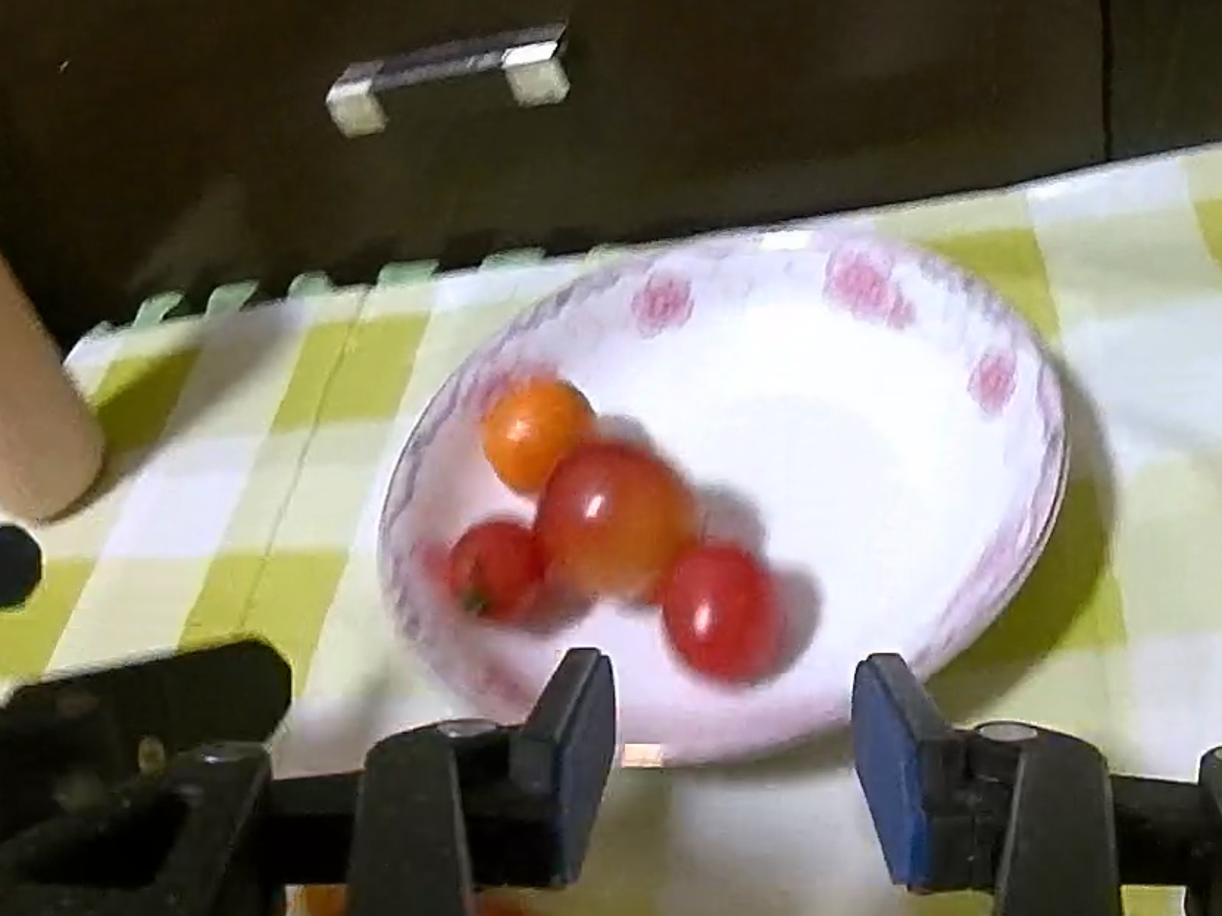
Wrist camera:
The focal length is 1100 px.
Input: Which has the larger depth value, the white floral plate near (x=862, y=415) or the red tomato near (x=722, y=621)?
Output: The white floral plate
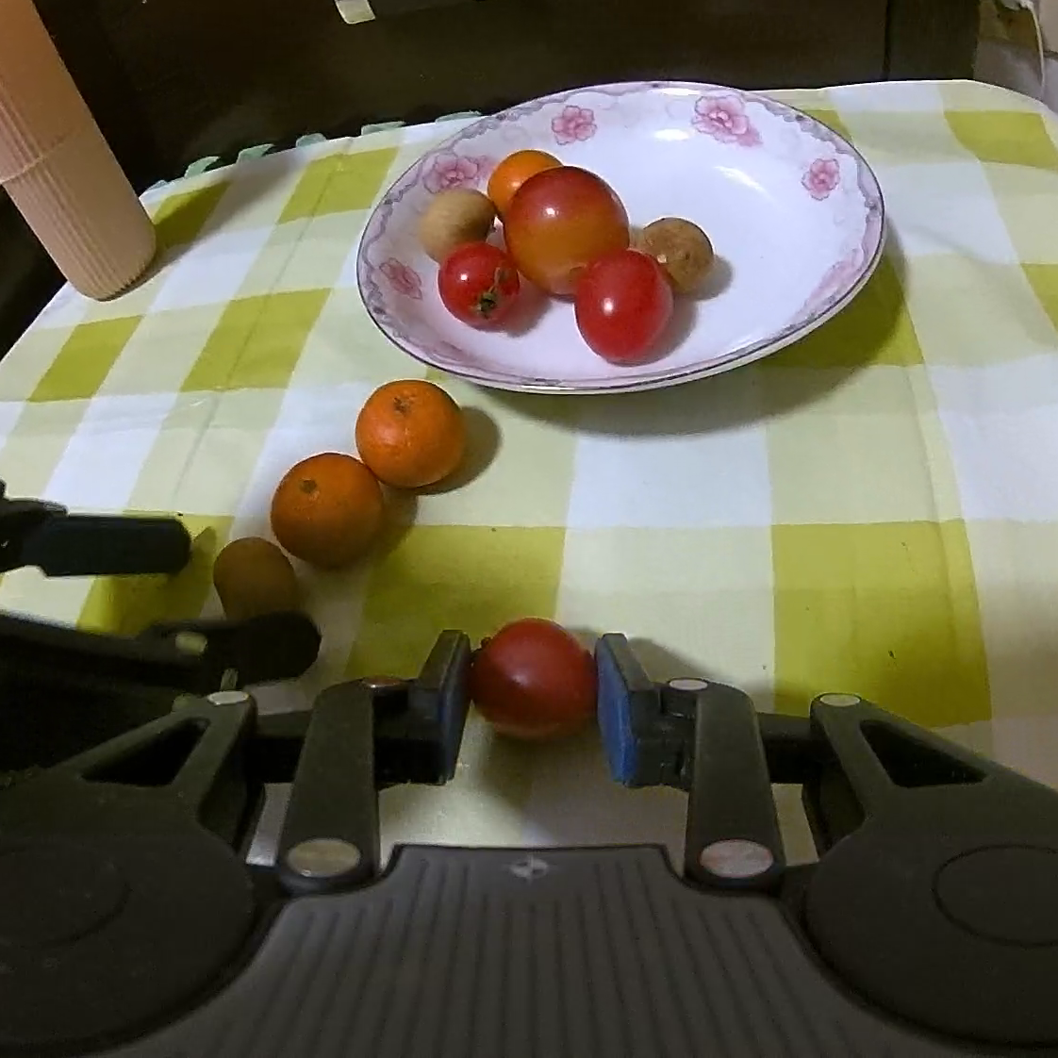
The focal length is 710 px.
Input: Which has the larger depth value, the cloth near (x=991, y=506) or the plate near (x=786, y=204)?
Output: The plate
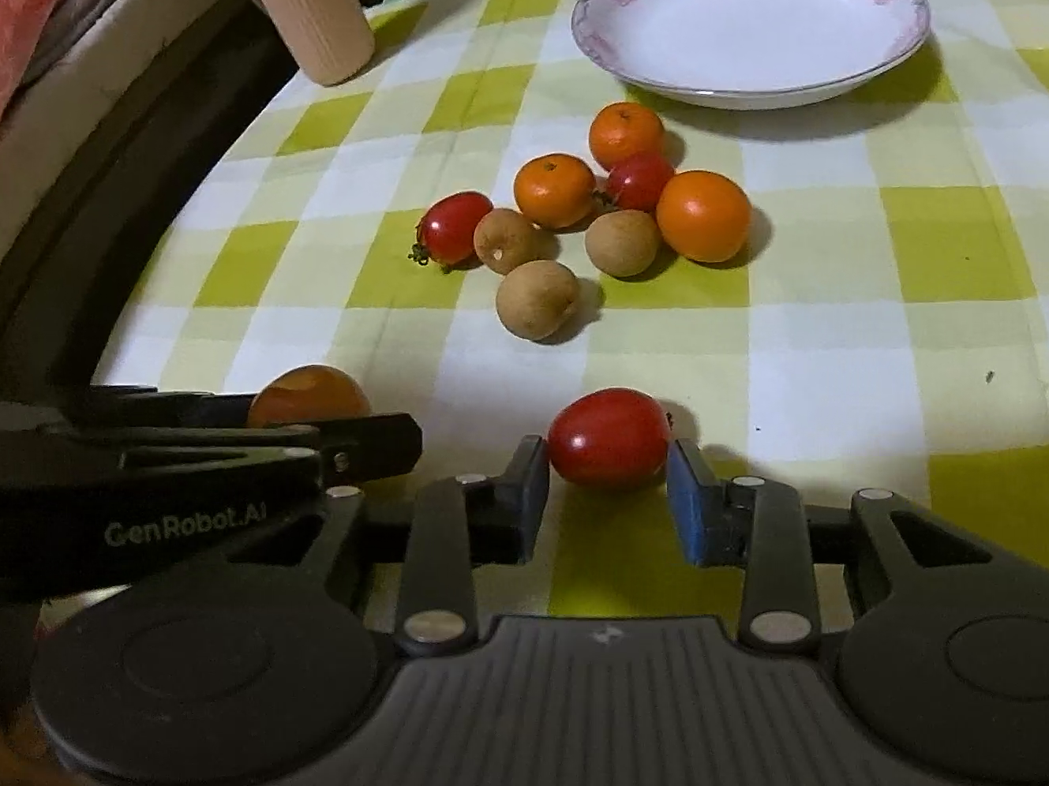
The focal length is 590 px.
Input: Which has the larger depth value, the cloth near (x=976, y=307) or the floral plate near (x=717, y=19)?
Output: The floral plate
